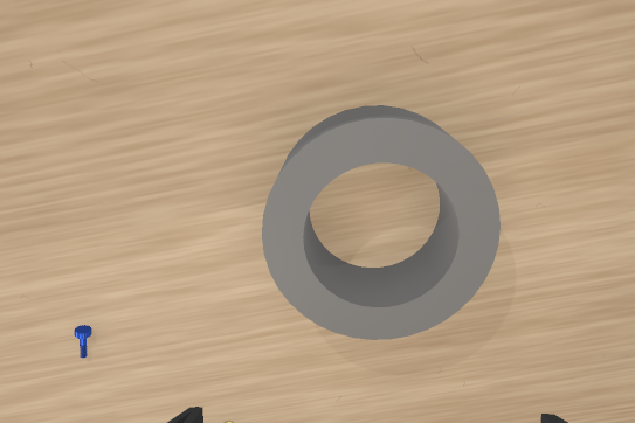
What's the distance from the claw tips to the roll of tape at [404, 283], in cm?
12.2 cm
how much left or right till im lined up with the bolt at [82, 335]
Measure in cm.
Left by 17.2 cm
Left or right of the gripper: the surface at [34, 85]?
Left
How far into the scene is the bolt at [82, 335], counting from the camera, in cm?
29.3 cm
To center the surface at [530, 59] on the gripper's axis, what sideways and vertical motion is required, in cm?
Right by 8.8 cm, up by 13.9 cm
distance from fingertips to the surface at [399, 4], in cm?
19.5 cm
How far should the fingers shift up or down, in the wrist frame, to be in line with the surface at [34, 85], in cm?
Up by 12.5 cm
